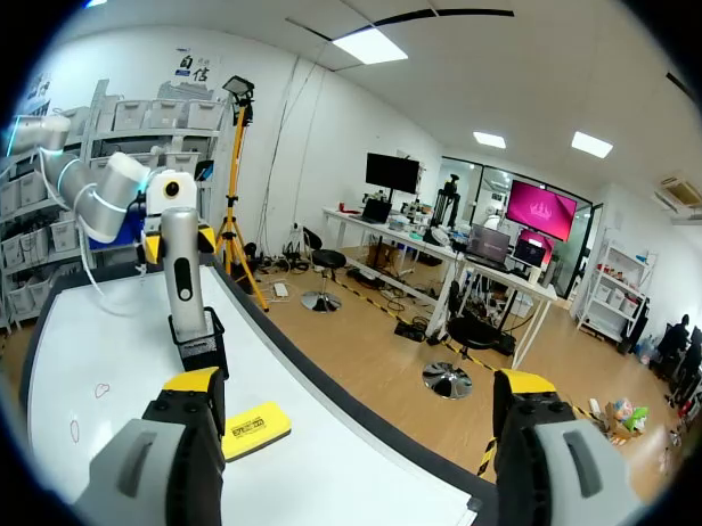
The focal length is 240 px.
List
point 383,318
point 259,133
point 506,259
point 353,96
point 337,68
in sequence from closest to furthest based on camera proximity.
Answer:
point 506,259 < point 383,318 < point 259,133 < point 337,68 < point 353,96

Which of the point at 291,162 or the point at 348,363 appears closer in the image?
the point at 348,363

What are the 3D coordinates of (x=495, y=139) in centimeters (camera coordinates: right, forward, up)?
(267.0, 347.4, 235.0)

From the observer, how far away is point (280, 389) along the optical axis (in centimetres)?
32.8

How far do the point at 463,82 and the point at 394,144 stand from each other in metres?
1.921

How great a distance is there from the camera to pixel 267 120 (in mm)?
2248

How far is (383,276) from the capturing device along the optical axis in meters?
2.526

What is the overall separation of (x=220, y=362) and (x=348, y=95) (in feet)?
11.943

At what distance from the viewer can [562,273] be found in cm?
363.4

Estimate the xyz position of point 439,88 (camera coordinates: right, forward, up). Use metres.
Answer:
(1.163, 2.452, 2.381)

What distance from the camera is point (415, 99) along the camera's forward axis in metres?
3.056

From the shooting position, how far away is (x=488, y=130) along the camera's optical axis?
3.274 m

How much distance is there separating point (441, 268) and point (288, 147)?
10.281 feet

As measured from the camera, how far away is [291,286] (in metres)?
2.378

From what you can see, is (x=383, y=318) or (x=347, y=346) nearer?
(x=347, y=346)

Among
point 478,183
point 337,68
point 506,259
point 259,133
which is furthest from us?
point 478,183

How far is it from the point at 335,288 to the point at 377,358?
3.493 ft

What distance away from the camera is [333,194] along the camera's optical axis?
3.338m

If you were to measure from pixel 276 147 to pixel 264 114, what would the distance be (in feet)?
1.430

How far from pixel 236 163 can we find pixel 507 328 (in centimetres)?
318.9

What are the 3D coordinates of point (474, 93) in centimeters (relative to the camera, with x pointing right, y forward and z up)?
(159.3, 226.2, 224.7)

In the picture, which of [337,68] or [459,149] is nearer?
[337,68]

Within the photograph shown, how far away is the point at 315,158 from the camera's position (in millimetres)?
2909
